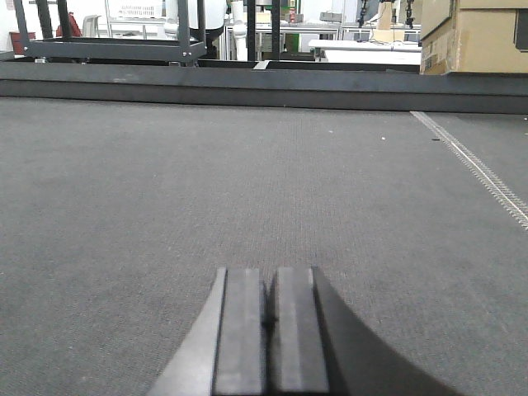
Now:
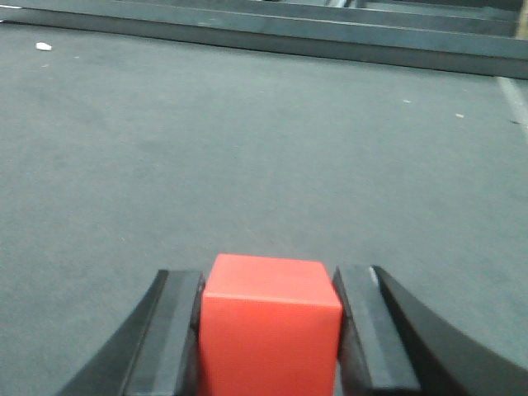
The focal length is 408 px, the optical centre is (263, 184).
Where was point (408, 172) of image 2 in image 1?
[344, 183]
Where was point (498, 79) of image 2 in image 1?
[413, 113]
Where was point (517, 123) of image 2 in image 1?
[438, 140]
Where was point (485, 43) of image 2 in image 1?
[394, 80]
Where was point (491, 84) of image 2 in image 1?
[407, 116]
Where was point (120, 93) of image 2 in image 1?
[19, 141]
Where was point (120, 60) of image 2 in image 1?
[25, 116]
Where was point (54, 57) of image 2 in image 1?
out of view
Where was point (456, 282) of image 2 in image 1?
[415, 272]
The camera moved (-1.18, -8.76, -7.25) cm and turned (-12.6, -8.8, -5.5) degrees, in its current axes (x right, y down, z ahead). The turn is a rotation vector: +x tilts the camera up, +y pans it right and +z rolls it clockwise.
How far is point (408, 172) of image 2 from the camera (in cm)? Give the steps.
Match in image 1: (344, 183)
Lens distortion: small
Corrected for the turn = (344, 183) rotated by (12.6, 8.8, 5.5) degrees = (419, 101)
Parallax in y = 101 − 172 = -71 px
Pixels from centre = 101 − 184 = -83 px
Depth = (focal length × move down − pixels from centre × move ahead) ÷ parallax = (408 × (-8.76) − (-83) × (-7.25)) ÷ (-71) = (-3574.08 − 601.75) ÷ (-71) = -4175.83 ÷ (-71) = 58.8 cm
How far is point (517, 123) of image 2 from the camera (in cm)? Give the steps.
Match in image 1: (438, 140)
Lens distortion: small
Corrected for the turn = (438, 140) rotated by (12.6, 8.8, 5.5) degrees = (538, 60)
Parallax in y = 60 − 123 = -63 px
Pixels from centre = 60 − 184 = -124 px
Depth = (focal length × move down − pixels from centre × move ahead) ÷ parallax = (408 × (-8.76) − (-124) × (-7.25)) ÷ (-63) = (-3574.08 − 899) ÷ (-63) = -4473.08 ÷ (-63) = 71.0 cm
